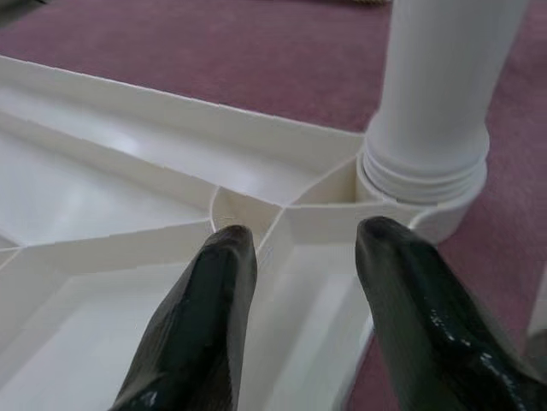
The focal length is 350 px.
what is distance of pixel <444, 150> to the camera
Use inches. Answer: Roughly 5.6 inches.
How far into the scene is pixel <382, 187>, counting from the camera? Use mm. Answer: Roughly 160 millimeters.
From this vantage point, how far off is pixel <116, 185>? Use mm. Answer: Roughly 255 millimeters.
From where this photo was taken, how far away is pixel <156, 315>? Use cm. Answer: Roughly 6.5 centimeters.
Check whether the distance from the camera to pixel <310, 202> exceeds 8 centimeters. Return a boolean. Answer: True
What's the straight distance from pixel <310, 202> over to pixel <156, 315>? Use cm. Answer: Roughly 12.5 centimeters.
